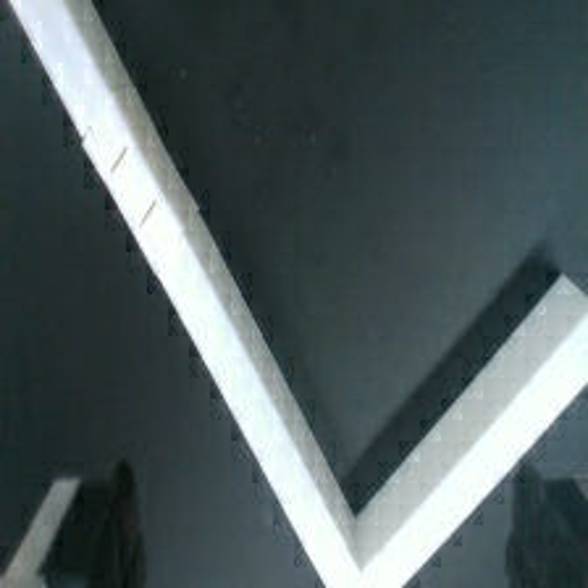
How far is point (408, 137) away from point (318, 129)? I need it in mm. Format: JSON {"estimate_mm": 50}
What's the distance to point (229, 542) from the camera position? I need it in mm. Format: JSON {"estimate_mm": 279}
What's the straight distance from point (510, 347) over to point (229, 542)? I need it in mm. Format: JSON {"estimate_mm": 191}
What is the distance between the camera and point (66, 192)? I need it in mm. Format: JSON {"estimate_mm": 240}
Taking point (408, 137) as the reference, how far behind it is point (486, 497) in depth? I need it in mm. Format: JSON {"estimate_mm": 38}
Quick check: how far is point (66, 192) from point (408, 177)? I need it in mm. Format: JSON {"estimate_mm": 196}
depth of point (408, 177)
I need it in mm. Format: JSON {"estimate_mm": 235}
